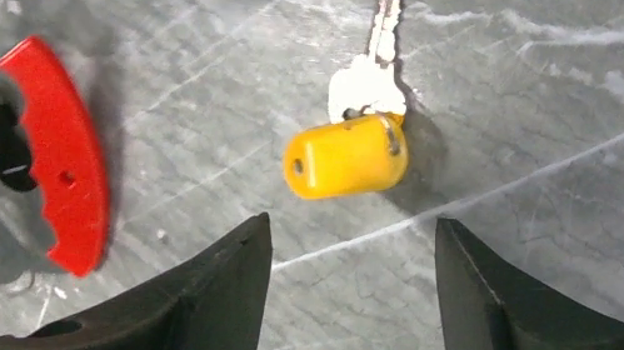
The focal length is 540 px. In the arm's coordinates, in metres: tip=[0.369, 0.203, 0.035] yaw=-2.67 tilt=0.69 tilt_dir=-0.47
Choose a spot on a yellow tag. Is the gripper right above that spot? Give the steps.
Yellow tag: pixel (348, 156)
Going straight down, the gripper lands at: (393, 196)
Offset right in the image ~ -0.006 m
Offset up in the image ~ 0.017 m
Image right, in the arm's axes = (cos(yaw), sin(yaw)) = (cos(-2.67), sin(-2.67)) = (-0.891, -0.454)
Image up, in the arm's axes = (-sin(yaw), cos(yaw)) = (0.454, -0.891)
Move = offset right * image right + offset up * image up = -0.006 * (-0.891, -0.454) + 0.017 * (0.454, -0.891) = (0.013, -0.012) m
Goal = tip + move = (0.369, 0.203) + (0.013, -0.012) = (0.382, 0.191) m
Distance to move = sqrt(0.013**2 + (-0.012)**2) = 0.018 m
Lined up (within 0.02 m)? 0.018 < 0.02, so yes
